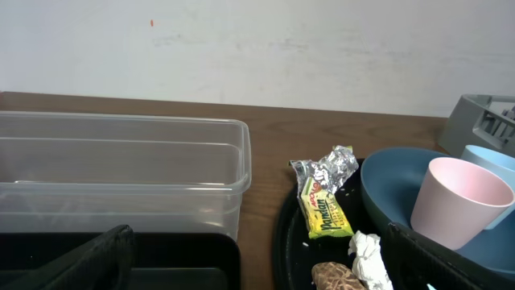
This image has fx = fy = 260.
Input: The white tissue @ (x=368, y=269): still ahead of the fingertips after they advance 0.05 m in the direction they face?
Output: yes
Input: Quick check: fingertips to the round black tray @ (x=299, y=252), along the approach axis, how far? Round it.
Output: about 13 cm
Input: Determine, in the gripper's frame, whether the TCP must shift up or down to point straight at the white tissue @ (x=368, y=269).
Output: down
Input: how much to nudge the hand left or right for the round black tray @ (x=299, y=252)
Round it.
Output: right 4 cm
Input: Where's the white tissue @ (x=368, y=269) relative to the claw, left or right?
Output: right
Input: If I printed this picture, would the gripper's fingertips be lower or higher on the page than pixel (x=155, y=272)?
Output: higher
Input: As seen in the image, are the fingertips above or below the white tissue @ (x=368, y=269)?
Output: above
